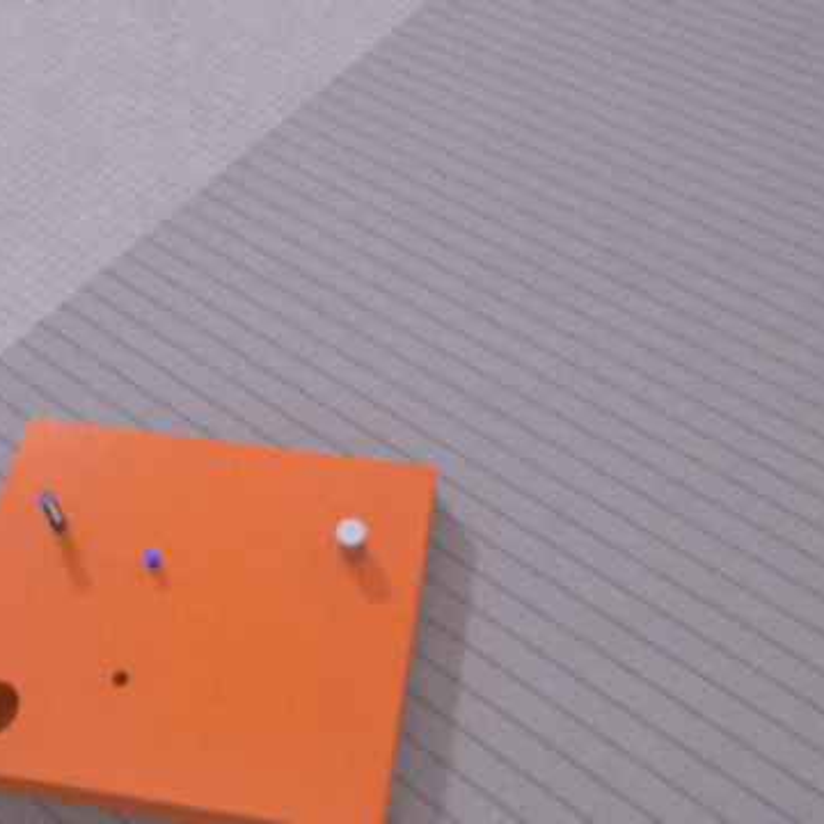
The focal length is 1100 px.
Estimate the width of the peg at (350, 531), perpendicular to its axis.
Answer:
Approximately 1.0 centimetres
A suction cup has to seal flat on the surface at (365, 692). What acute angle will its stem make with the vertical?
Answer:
Approximately 0 deg
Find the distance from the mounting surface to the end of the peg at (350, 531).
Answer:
Approximately 1.3 centimetres
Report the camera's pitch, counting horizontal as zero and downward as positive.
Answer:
Approximately 54 deg
